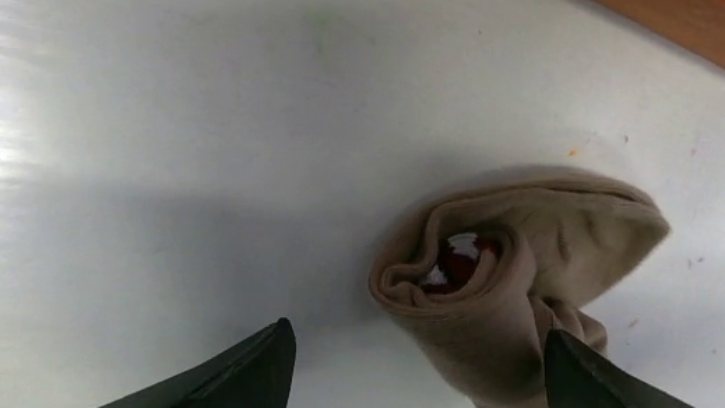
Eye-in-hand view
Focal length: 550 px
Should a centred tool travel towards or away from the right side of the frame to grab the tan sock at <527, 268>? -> towards
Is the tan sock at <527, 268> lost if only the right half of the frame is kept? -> no
